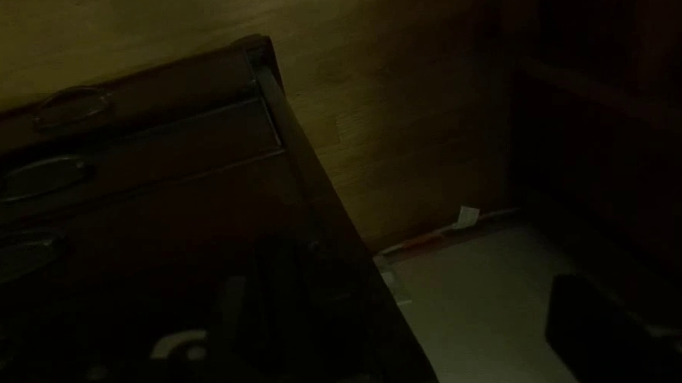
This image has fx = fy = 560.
Could you estimate how far the point at 366,23 is from the camera? 0.999 meters
Could you estimate how far the point at 181,238 is from the camera? 0.373 meters
Could you estimate how far the point at 363,197 is from the camera? 1.148 meters
Could you estimate how far the point at 171,28 is from the camera? 0.925 meters
Could you estimate how far the point at 251,195 is from the camera? 0.412 meters
Could you estimate how far the point at 494,362 is from the camera? 0.896 meters
Estimate the true distance between the point at 171,28 and the point at 426,268. 0.651 meters
